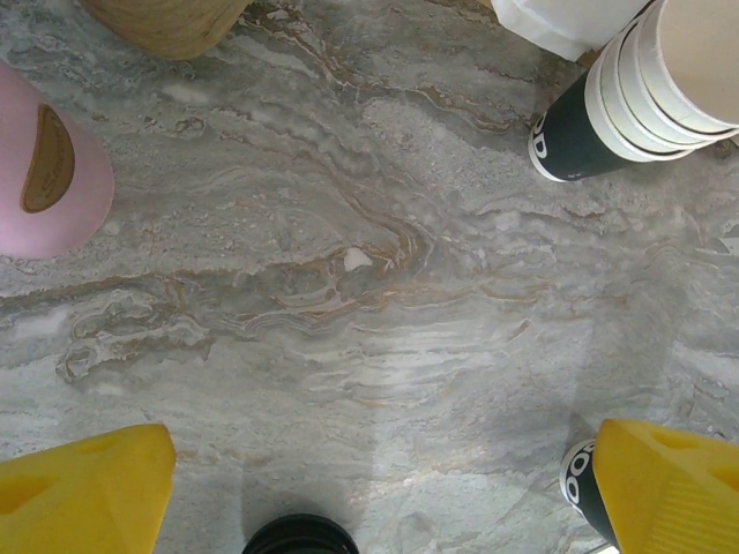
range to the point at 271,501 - 336 mm
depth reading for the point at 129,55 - 335 mm
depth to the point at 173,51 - 290 mm
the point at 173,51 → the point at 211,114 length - 58 mm
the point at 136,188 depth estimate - 331 mm
